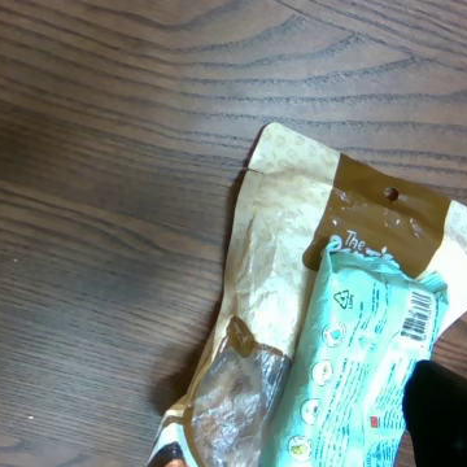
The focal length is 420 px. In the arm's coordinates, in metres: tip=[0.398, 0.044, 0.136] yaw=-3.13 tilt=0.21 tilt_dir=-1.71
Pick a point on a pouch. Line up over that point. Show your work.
Pouch: at (286, 260)
Where the gripper would land: (173, 231)
Error right in the picture: about 0.056 m
Error up in the picture: about -0.008 m
Picture right, in the arm's axes = (cos(yaw), sin(yaw)) = (cos(-3.13), sin(-3.13)) = (-1.000, -0.012)
Picture up, in the arm's axes = (-sin(yaw), cos(yaw)) = (0.012, -1.000)
Move = error right * picture right + error up * picture up = 0.056 * (-1.000, -0.012) + (-0.008) * (0.012, -1.000) = (-0.056, 0.007) m
Goal = tip + move = (0.398, 0.044) + (-0.056, 0.007) = (0.342, 0.051) m
Length of the move = sqrt((-0.056)^2 + 0.007^2) = 0.056 m
Lined up before moving (within 0.02 m)? 0.056 >= 0.02, so no
